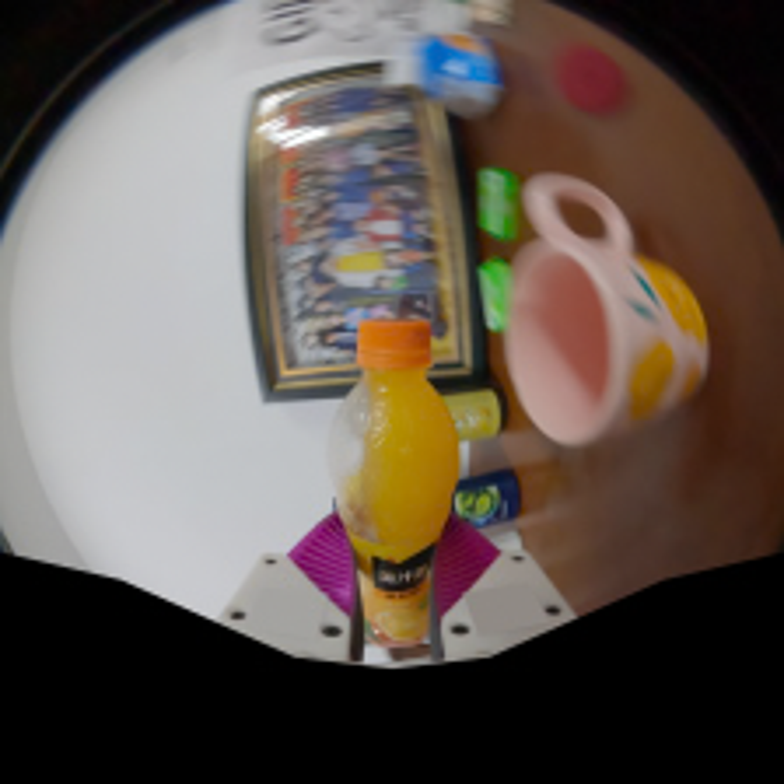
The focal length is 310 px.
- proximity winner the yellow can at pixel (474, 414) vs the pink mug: the pink mug
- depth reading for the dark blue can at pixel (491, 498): 14 inches
